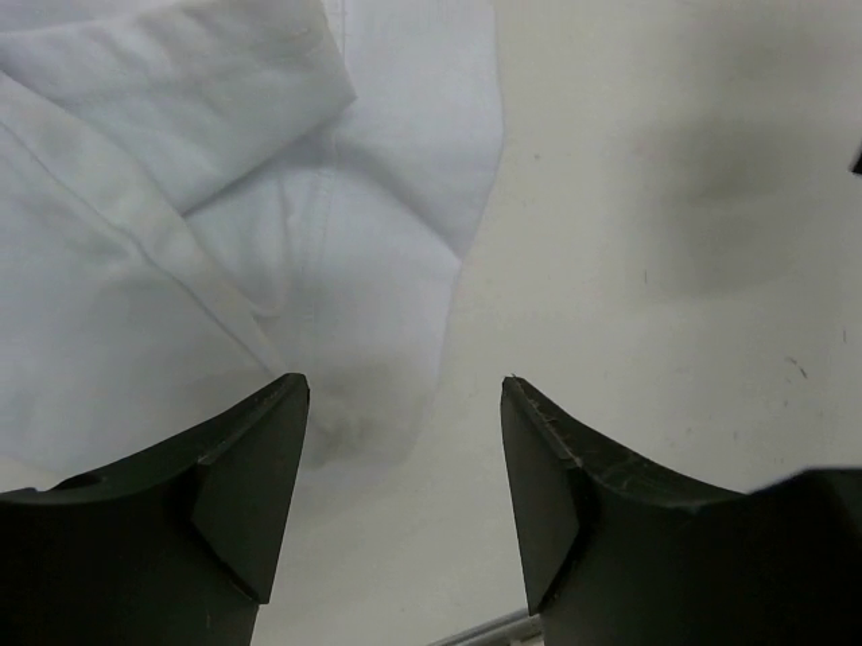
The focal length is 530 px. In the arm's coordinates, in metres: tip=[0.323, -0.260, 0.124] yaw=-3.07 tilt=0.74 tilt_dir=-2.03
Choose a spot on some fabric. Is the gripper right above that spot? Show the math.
Fabric: pixel (220, 229)
Spot straight below the gripper: (311, 307)
Error right in the image ≈ -0.036 m
Error up in the image ≈ 0.037 m
Image right, in the arm's axes = (cos(yaw), sin(yaw)) = (cos(-3.07), sin(-3.07)) = (-0.997, -0.072)
Image up, in the arm's axes = (-sin(yaw), cos(yaw)) = (0.072, -0.997)
Move = error right * image right + error up * image up = -0.036 * (-0.997, -0.072) + 0.037 * (0.072, -0.997) = (0.039, -0.034) m
Target = tip + move = (0.323, -0.260) + (0.039, -0.034) = (0.362, -0.294) m
Length of the move = sqrt(0.039^2 + (-0.034)^2) = 0.052 m
Lined up (within 0.02 m)? 0.052 >= 0.02, so no
